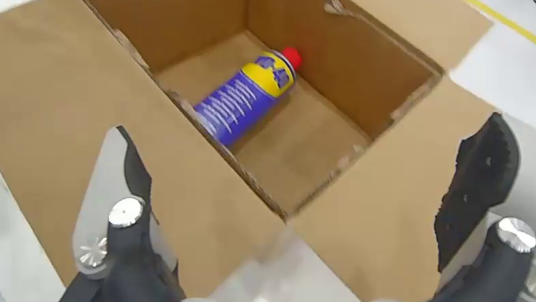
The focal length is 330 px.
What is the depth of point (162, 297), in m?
0.070
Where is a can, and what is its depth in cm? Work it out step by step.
Location: (249, 94)
Opposite edges: (236, 71), (268, 111)
Apparent size = sqrt((268 - 236)^2 + (111 - 71)^2) = 51 px
Real size ≈ 6.3 cm
Depth = focal length * real size / apparent size = 330 * 6.3 / 51 = 40.8 cm
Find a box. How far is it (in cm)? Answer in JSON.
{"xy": [316, 199], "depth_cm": 23.5}
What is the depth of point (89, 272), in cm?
7.7
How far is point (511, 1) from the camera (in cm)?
227.7
